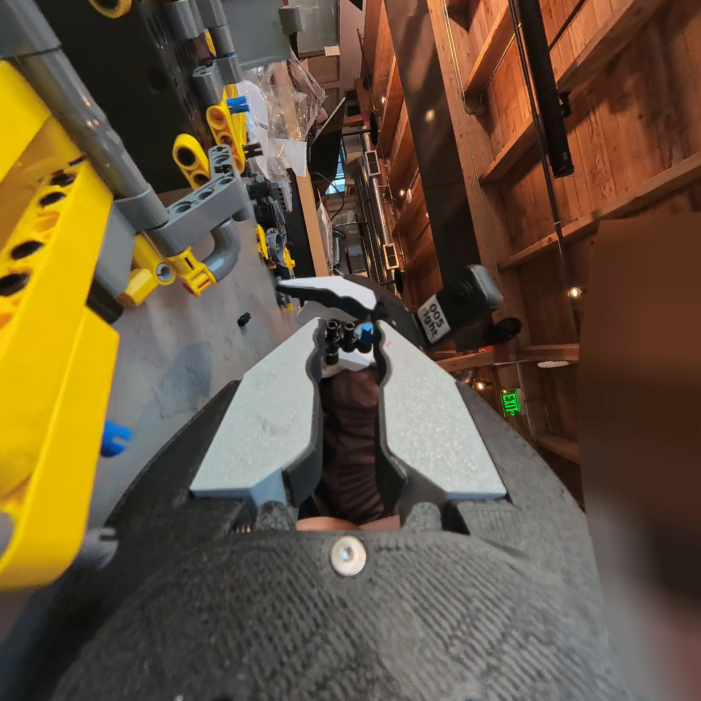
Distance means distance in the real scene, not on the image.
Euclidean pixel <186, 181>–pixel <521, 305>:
4.81 metres
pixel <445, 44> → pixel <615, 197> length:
3.56 metres
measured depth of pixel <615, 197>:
2.67 metres
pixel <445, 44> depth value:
4.24 metres
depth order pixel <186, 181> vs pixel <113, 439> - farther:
pixel <186, 181>
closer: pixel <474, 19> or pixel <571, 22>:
pixel <571, 22>
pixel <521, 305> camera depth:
4.18 metres
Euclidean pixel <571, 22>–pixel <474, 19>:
2.05 metres
